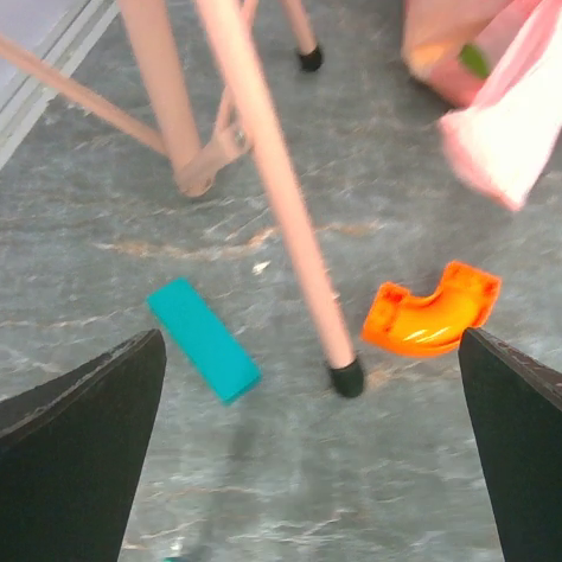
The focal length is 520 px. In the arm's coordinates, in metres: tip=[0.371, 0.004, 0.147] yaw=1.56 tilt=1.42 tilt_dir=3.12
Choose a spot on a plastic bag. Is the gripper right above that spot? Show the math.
Plastic bag: pixel (535, 58)
Where the gripper would land: (292, 450)
Gap right in the image: about 0.102 m
Gap up in the image: about 0.145 m
Image right, in the arm's axes = (cos(yaw), sin(yaw)) = (cos(1.56), sin(1.56)) = (0.011, 1.000)
Image up, in the arm's axes = (-sin(yaw), cos(yaw)) = (-1.000, 0.011)
Move = gap right * image right + gap up * image up = 0.102 * (0.011, 1.000) + 0.145 * (-1.000, 0.011) = (-0.144, 0.104) m
Goal = tip + move = (0.371, 0.004) + (-0.144, 0.104) = (0.227, 0.108) m
Length of the move = sqrt((-0.144)^2 + 0.104^2) = 0.178 m
Lined up (within 0.02 m)? 0.178 >= 0.02, so no
